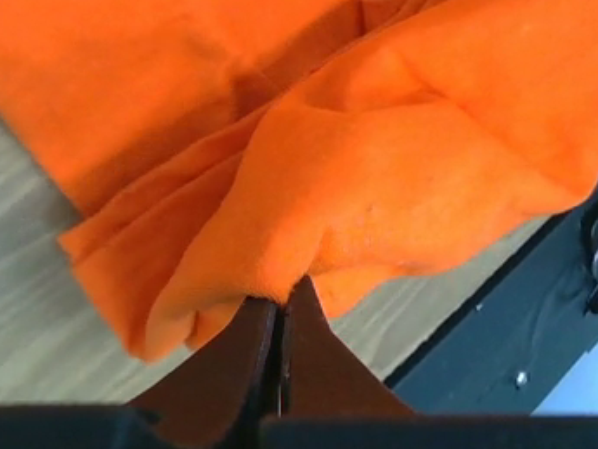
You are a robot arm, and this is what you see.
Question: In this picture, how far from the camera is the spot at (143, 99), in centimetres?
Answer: 21.6 cm

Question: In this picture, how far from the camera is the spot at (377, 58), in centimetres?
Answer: 19.3 cm

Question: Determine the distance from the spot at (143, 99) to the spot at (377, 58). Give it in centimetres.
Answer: 7.6 cm

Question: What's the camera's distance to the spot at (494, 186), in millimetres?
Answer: 178 mm

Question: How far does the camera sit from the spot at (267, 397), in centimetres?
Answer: 8.2 cm

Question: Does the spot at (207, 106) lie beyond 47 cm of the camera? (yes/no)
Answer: No

